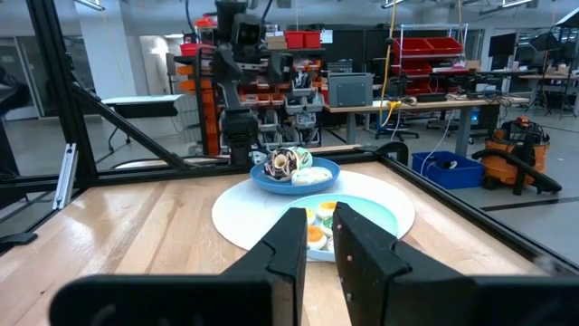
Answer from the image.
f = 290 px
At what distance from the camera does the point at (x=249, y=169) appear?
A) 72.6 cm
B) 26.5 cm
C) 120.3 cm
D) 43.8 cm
A
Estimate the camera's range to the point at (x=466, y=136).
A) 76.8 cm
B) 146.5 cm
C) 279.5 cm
C
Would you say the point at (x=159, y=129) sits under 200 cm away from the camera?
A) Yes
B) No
B
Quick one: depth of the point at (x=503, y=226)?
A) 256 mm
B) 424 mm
B
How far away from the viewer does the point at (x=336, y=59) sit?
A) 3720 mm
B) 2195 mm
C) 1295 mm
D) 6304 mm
A
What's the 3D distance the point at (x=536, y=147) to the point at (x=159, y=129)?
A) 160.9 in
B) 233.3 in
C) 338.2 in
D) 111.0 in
A
